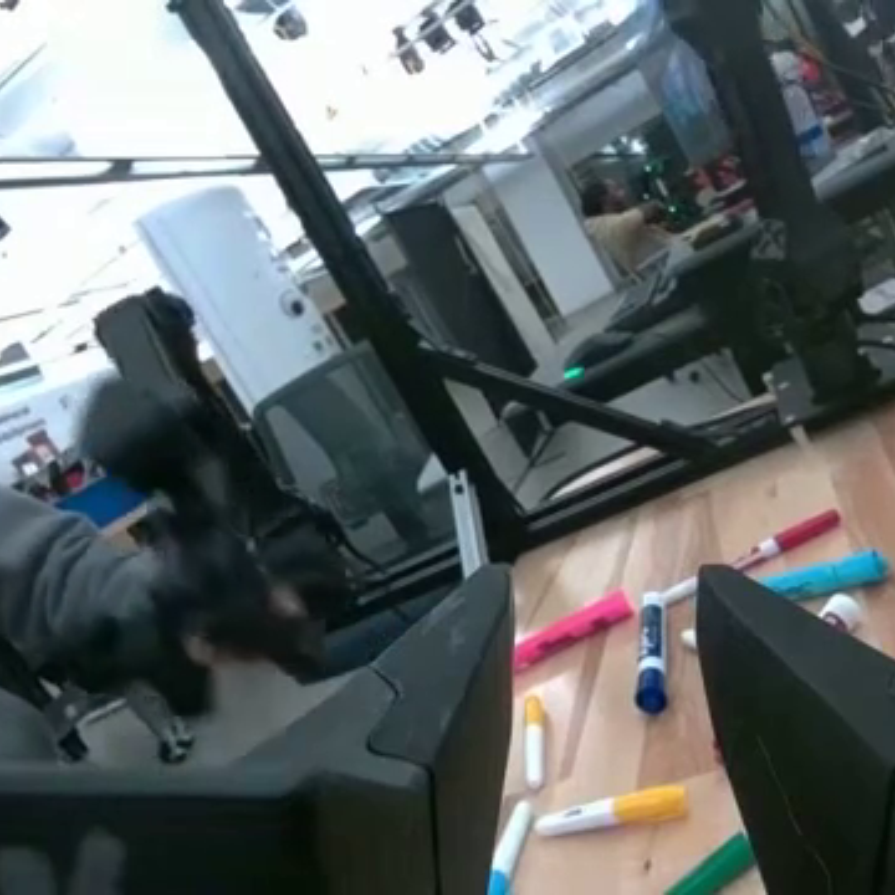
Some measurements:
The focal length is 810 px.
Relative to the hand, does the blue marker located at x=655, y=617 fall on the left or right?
Right.
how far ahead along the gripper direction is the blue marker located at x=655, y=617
0.365 meters.
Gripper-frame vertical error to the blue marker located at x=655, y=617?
0.232 meters down.
